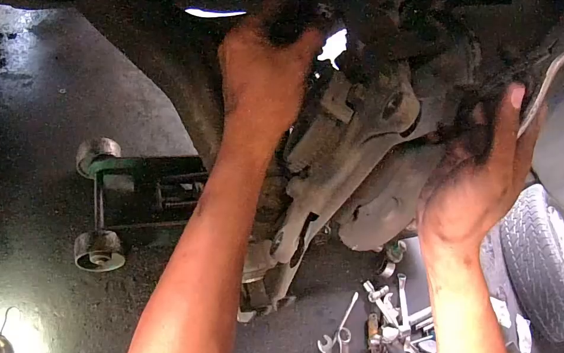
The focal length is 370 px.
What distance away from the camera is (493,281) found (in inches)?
48.40

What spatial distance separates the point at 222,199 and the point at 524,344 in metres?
1.43

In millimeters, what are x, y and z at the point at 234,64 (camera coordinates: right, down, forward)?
(-35, -87, 273)

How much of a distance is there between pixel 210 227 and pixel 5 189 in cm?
59.6

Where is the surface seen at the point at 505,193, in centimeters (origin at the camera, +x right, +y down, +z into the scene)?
(14.0, 0.5, 19.8)

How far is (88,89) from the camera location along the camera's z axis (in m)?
0.83

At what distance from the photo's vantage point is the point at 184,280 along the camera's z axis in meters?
0.25

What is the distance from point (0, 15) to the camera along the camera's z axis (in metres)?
0.85

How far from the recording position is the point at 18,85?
0.73m

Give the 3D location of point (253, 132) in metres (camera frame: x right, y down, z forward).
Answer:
(-0.021, -0.033, 0.273)

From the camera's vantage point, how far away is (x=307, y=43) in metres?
0.28

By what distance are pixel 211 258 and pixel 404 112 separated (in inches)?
6.54

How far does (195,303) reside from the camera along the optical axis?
242 mm

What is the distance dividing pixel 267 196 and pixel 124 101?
2.181ft

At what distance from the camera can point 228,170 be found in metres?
0.27

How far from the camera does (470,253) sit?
0.23 metres
